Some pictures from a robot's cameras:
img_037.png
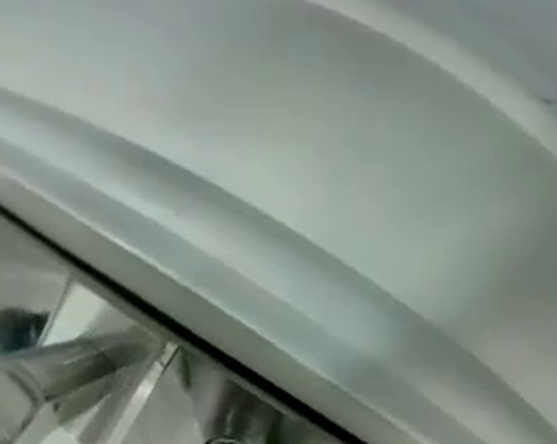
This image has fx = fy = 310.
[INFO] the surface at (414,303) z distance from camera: 9.1cm.
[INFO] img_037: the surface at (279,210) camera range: 9.6cm.
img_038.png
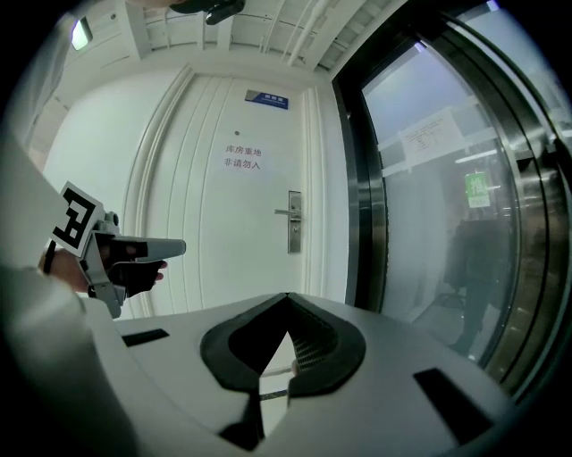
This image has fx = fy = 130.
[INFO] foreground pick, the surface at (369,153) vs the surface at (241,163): The surface at (241,163).
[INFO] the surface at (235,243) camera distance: 60.8cm.
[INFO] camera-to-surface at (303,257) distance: 71.4cm.
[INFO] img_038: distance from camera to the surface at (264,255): 65.0cm.
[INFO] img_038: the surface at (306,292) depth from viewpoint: 68.7cm.
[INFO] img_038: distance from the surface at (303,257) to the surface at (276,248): 15.7cm.
